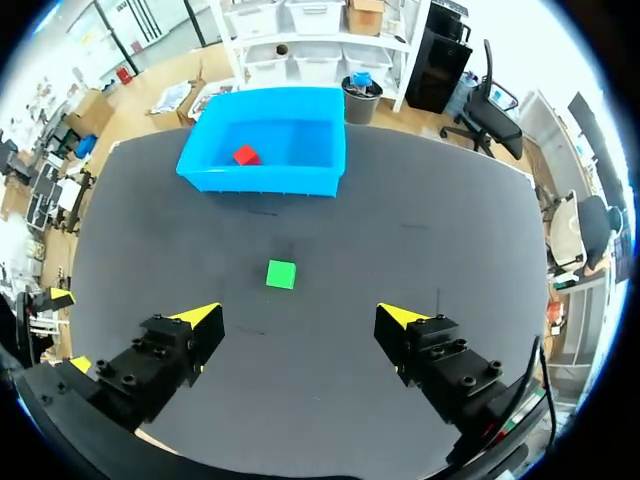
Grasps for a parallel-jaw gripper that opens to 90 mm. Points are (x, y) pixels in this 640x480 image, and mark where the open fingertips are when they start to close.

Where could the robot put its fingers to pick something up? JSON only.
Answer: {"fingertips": [[263, 272], [303, 279]]}

